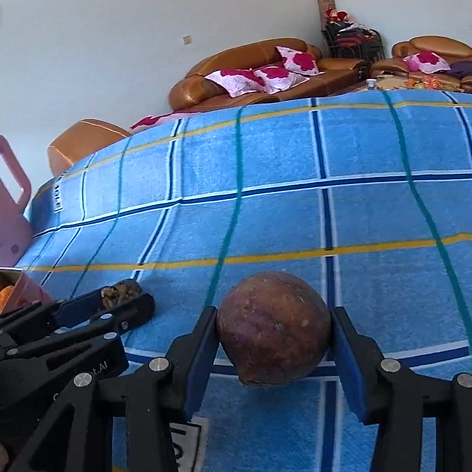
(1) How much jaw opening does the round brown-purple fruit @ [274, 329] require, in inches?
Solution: Probably around 1.7 inches.
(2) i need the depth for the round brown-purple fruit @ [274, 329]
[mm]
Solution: Approximately 93 millimeters.
